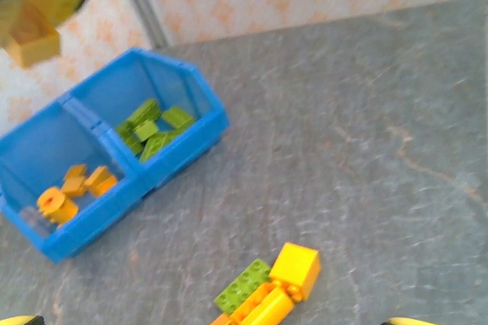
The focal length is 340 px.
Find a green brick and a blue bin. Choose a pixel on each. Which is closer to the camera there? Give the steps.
Green brick: pixel (255, 275), depth: about 34.0 cm
Blue bin: pixel (71, 133), depth: about 58.5 cm
Depths: 34.0 < 58.5
Closer to the camera: green brick
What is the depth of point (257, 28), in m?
0.770
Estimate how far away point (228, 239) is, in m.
0.393
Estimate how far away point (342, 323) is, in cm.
29.2
